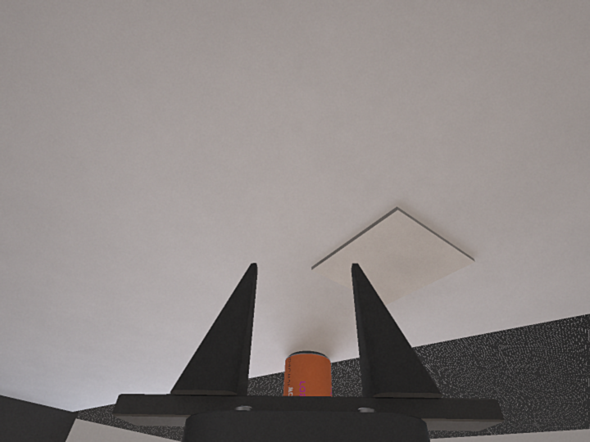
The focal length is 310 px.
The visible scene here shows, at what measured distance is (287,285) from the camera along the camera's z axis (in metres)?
0.25

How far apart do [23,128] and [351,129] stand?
0.16 meters

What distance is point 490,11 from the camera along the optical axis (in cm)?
11.4

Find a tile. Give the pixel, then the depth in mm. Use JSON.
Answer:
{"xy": [394, 257], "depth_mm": 217}

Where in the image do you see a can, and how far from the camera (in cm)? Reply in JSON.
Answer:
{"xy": [307, 375], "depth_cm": 33.1}

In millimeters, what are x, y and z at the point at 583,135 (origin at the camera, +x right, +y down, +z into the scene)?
(137, -41, 148)

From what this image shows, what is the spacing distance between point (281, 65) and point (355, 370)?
232.3 cm

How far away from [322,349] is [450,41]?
1.031 feet

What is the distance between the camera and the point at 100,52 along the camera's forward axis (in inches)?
5.09

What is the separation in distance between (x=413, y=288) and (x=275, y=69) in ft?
0.63

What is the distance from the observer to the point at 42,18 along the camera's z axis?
12.1 cm

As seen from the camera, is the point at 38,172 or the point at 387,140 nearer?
the point at 387,140

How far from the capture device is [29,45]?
5.05 inches

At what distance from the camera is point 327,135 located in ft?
0.50

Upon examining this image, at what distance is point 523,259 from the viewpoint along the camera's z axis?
21.8 cm

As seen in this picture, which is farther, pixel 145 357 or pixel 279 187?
pixel 145 357

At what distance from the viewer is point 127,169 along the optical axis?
0.17m

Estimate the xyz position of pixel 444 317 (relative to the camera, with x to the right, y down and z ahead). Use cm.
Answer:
(13.6, 8.7, 28.4)

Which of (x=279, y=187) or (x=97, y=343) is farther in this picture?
(x=97, y=343)
